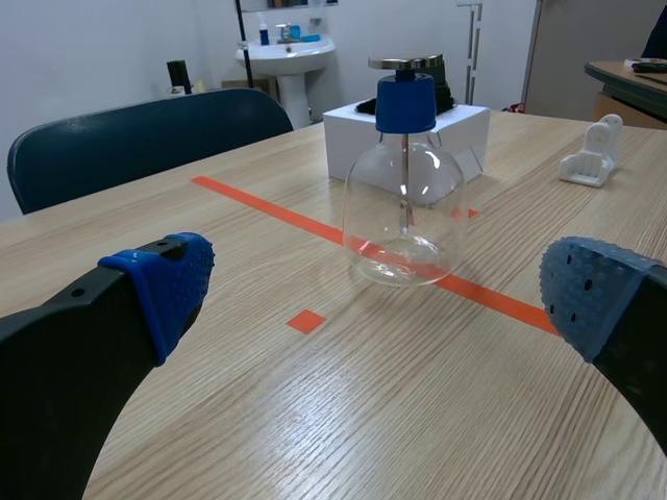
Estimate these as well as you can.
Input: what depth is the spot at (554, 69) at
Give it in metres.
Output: 2.425 meters
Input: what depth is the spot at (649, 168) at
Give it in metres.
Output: 0.481 meters
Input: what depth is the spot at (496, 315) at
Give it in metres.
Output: 0.273 meters
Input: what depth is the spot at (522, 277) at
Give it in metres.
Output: 0.307 meters
